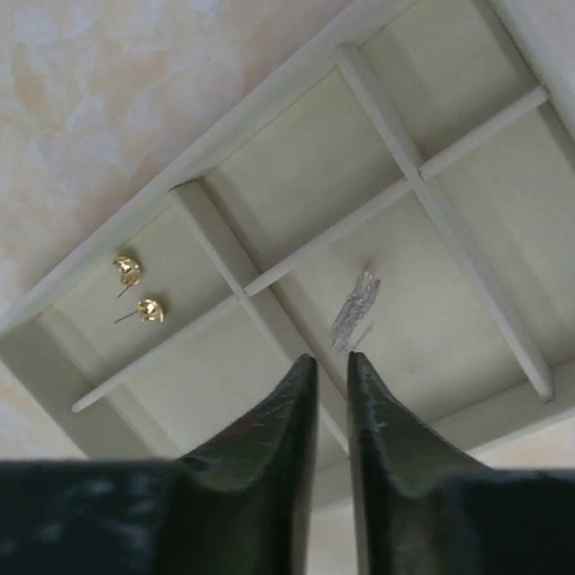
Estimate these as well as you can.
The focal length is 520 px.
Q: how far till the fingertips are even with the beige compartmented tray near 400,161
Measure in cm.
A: 4.4
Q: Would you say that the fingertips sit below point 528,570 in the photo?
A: no
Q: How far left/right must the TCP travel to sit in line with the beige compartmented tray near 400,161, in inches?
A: right by 0.8
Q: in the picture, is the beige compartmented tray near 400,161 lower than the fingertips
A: no
